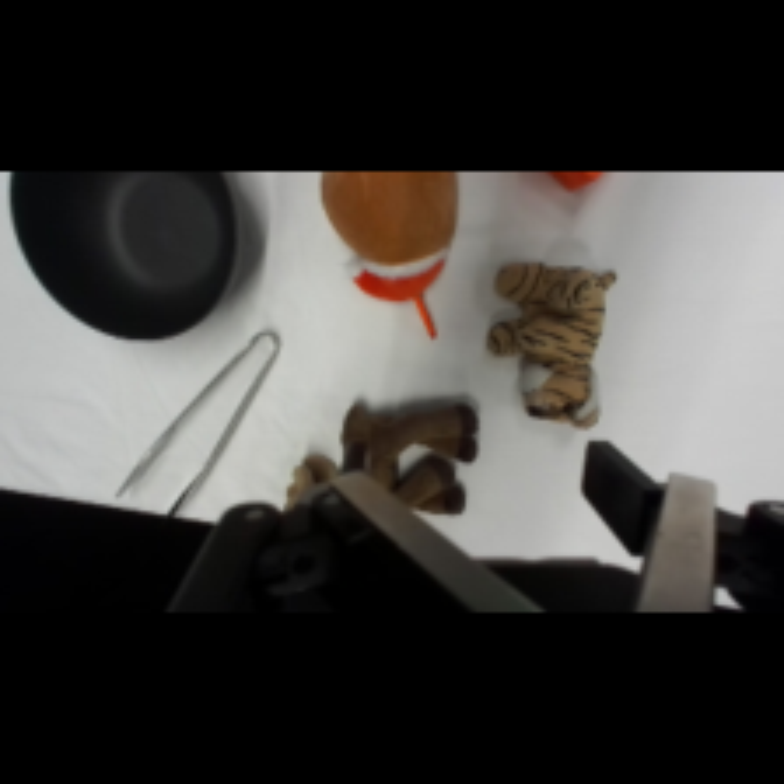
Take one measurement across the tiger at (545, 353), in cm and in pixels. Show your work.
Physical size ≈ 11.9 cm
Endpoints: (538, 413), (556, 267)
Apparent size = √((556 - 538)² + (413 - 267)²) = 147 px
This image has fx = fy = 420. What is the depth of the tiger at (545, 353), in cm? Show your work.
Depth = focal length · physical size / apparent size = 420 · 11.9 / 147 = 34.0 cm
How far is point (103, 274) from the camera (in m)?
0.369
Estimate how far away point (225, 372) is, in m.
0.410
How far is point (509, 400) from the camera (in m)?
0.401
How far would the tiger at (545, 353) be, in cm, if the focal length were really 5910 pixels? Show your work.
Depth = focal length · physical size / apparent size = 5910 · 11.9 / 147 = 478.4 cm
